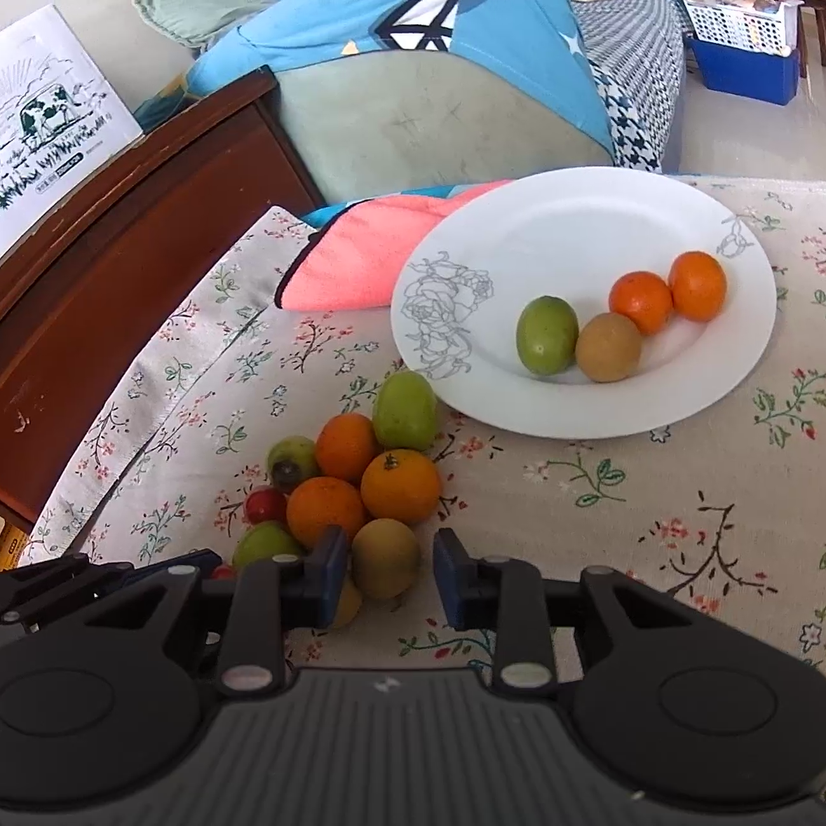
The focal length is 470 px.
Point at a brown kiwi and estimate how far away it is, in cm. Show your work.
Location: (386, 566)
Opposite edges: (386, 518), (386, 602)
Size in pixels = 602 - 518 = 84 px
Physical size ≈ 3.1 cm
Distance = focal length * physical size / size in pixels = 470 * 3.1 / 84 = 17.3 cm
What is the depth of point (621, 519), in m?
0.151
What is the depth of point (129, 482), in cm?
30.9
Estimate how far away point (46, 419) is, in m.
0.306
